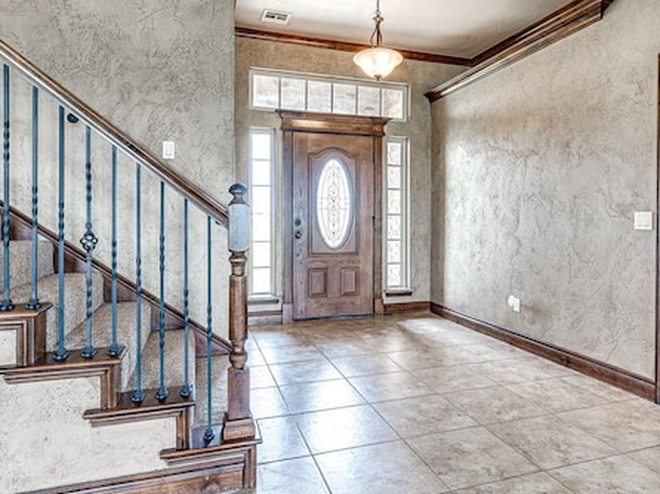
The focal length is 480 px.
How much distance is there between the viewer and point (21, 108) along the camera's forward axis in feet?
10.3

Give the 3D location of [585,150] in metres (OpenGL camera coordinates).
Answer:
(1.90, 0.72, -3.39)

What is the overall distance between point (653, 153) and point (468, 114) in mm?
2353

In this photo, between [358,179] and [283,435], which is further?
[358,179]

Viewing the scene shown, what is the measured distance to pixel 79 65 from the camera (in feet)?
10.5

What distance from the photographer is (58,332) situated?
6.65ft

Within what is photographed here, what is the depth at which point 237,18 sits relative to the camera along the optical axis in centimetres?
489

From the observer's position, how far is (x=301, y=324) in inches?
208

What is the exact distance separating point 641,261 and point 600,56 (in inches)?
57.8

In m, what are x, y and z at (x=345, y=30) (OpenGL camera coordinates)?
(0.18, 2.35, -5.08)

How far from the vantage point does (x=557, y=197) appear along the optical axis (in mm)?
3702

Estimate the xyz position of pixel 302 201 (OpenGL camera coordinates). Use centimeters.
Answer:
(-29, 51, -535)

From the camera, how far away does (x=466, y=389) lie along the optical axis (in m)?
3.22

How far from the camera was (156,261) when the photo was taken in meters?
3.46

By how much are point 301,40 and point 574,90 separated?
3025 mm

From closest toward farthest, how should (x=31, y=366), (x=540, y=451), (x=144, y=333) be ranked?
(x=31, y=366) < (x=540, y=451) < (x=144, y=333)

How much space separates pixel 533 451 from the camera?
7.70ft

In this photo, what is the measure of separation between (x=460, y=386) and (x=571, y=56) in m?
2.60

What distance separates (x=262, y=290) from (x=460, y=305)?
7.20 feet

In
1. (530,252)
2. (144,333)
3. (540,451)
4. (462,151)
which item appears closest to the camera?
(540,451)

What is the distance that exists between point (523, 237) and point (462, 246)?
3.43 ft

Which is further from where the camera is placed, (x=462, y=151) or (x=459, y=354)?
(x=462, y=151)
